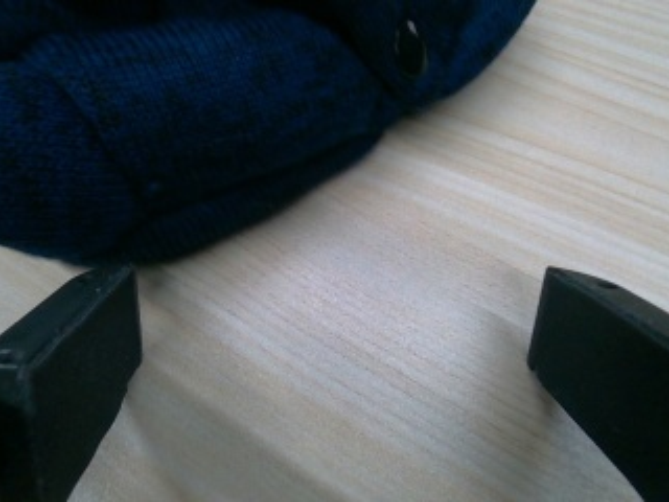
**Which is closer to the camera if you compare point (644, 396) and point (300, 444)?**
Point (644, 396)

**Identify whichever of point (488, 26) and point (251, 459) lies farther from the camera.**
Point (488, 26)

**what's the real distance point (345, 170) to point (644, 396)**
Approx. 8.4 cm

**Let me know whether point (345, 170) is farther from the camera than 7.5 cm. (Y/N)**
Y

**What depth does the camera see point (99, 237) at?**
Approx. 9.2 cm

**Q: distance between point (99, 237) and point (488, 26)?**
Approx. 11.8 cm

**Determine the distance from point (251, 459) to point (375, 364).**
Approx. 3.3 cm

